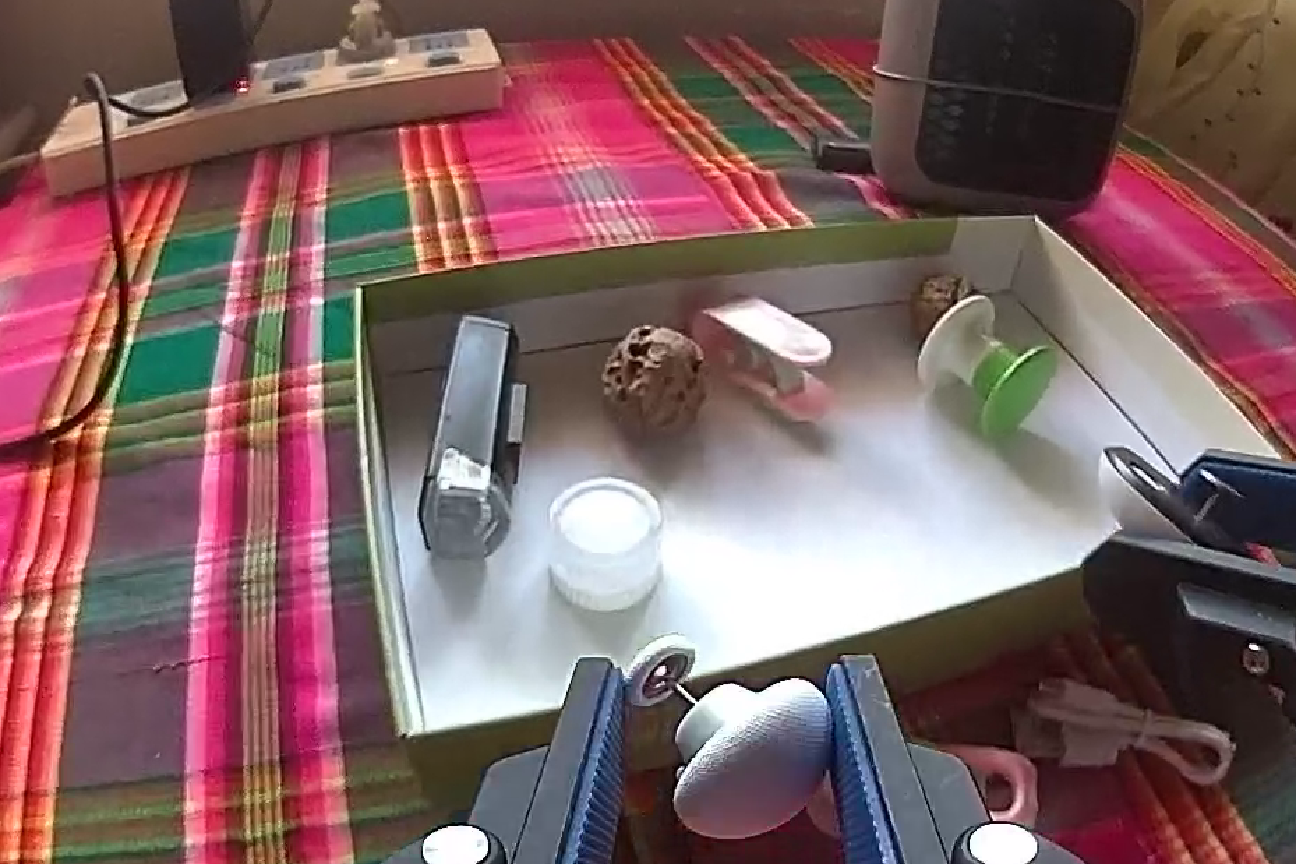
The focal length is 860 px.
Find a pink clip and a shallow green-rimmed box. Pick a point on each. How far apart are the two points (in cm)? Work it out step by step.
Pink clip: at (765, 349), depth ≈ 24.1 cm
Shallow green-rimmed box: at (904, 538), depth ≈ 22.6 cm
Gap in the image plane ≈ 6.4 cm
Depth gap = 24.1 − 22.6 = 1.5 cm
Total distance = √(gap in the image plane² + depth gap²) = √(6.4² + 1.5²) = 6.6 cm
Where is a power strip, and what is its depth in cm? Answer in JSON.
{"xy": [447, 71], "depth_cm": 38.6}
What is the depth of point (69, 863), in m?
0.133
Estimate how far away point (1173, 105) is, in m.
0.600
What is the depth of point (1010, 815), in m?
0.151
